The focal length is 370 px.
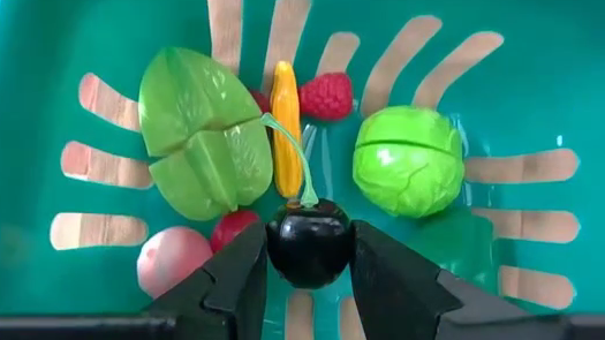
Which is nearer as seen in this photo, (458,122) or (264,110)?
(264,110)

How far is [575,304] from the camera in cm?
15.0

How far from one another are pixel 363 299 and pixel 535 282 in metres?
0.12

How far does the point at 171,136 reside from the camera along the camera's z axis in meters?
0.15

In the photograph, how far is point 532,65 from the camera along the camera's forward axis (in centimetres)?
15.6

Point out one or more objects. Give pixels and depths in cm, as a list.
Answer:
- dark cherry [310,244]: 9.8 cm
- raspberry [325,95]: 17.6 cm
- pale pink ball [174,259]: 14.9 cm
- round green cabbage [408,161]: 15.9 cm

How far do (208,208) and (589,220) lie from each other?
151 mm

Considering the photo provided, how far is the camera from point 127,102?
0.16 metres

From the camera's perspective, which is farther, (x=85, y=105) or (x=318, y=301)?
(x=318, y=301)

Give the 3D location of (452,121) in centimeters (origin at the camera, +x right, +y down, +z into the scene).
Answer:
(7.7, -2.5, 19.7)

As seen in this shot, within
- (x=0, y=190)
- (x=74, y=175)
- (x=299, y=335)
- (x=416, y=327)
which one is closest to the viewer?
(x=416, y=327)

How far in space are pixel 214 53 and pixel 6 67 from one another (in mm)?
87

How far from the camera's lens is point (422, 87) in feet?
0.62

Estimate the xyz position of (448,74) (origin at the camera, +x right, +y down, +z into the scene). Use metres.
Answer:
(0.068, -0.045, 0.179)

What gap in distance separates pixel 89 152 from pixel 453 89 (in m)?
0.17

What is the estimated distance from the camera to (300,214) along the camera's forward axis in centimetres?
10.1

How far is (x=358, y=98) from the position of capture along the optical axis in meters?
0.19

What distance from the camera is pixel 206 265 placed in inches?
2.93
